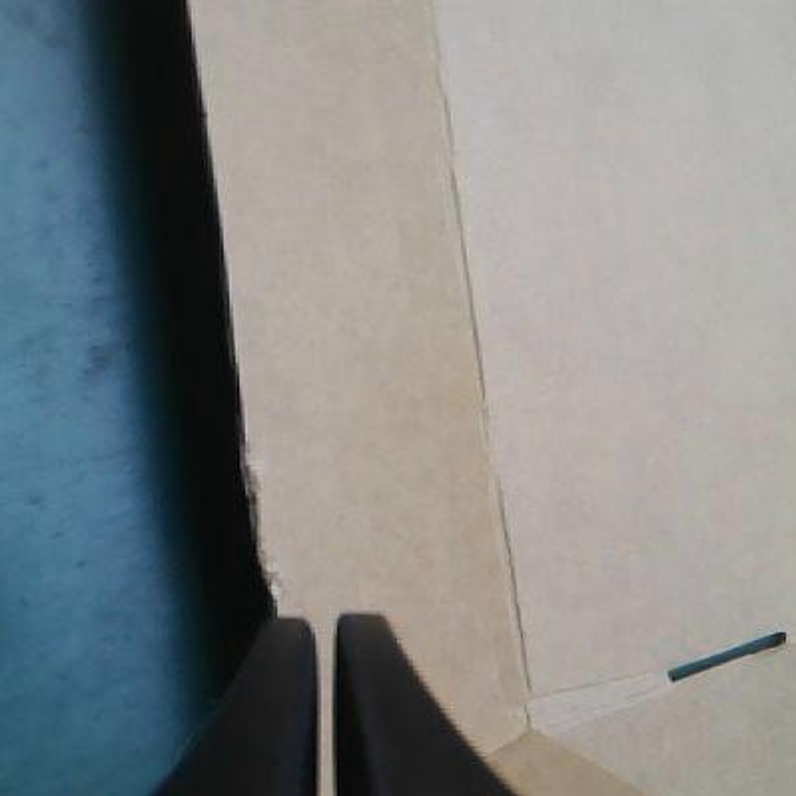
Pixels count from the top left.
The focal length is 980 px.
Relative to my fingertips, how far to the side is the box at pixel <647, 360>? Round it.
Answer: right by 11 centimeters
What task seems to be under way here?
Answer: It isn't clear, but the gripper may be reaching toward the side of an empty-looking cardboard box.
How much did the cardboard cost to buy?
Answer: The photo can't show what the cardboard cost, so I can't tell.
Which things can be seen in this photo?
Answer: A tan cardboard box, a blue surface and two dark gripper fingers are in view.
How far past the fingertips, in the pointing direction, is the box at pixel <647, 360>? Round it.
Answer: approximately 21 centimeters
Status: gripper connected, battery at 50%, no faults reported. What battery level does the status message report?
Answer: 50%
